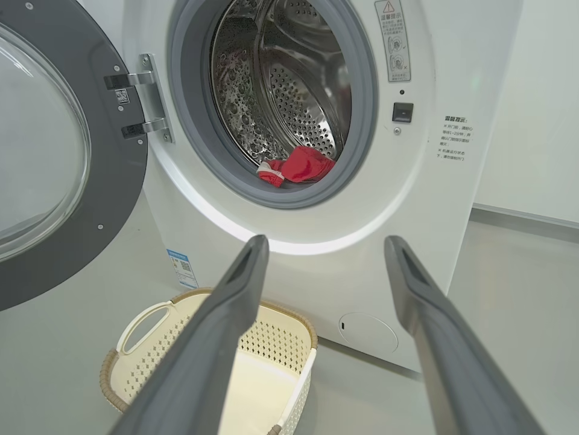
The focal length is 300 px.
The distance from the camera to the spot at (549, 235) is 81.7 cm.
Along the viewing axis, the spot at (146, 265) lies beyond the spot at (44, 290) by 41.4 cm.
In camera coordinates, the spot at (313, 321) has a depth of 54.5 cm.
The spot at (543, 228) appears at a camera distance of 84.8 cm.
The picture puts the spot at (420, 163) at a depth of 31.9 cm.
Looking through the camera, the spot at (5, 86) is about 33.3 cm away.
